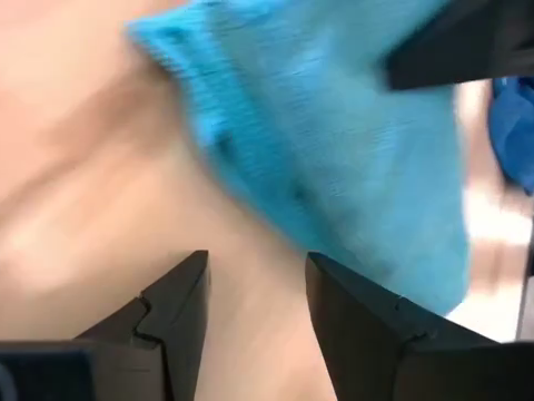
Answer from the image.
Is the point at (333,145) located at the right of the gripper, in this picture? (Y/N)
Y
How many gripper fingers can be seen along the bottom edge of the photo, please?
There are two gripper fingers along the bottom edge.
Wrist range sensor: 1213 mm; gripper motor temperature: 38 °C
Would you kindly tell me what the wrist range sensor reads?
1213 mm
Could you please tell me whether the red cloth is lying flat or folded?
The cloth is actually turquoise rather than red, and it looks folded or bunched up.
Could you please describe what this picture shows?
A blurry close-up shows a turquoise cloth on a light brown, wood-like surface, with two black gripper fingers at the bottom and another dark object at the upper right.
